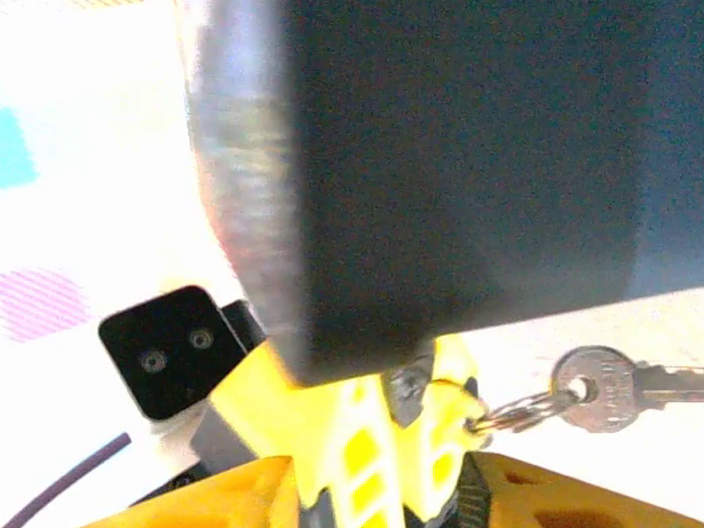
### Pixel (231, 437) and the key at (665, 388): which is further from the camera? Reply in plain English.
In this photo, of pixel (231, 437) and the key at (665, 388), the more distant one is the key at (665, 388).

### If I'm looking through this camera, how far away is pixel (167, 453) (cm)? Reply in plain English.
The camera is separated from pixel (167, 453) by 17.2 cm.

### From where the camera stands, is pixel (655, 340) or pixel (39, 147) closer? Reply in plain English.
Weighing pixel (655, 340) against pixel (39, 147) for camera distance, the nearer is pixel (655, 340).

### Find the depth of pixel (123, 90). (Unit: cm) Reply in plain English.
The camera sees pixel (123, 90) at a depth of 64.5 cm.

